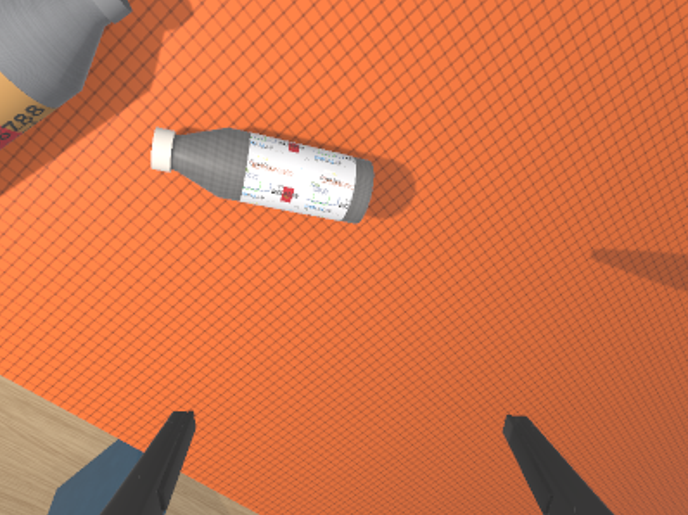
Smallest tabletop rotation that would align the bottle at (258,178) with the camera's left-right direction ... 16 deg
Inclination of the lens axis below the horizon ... 61 deg
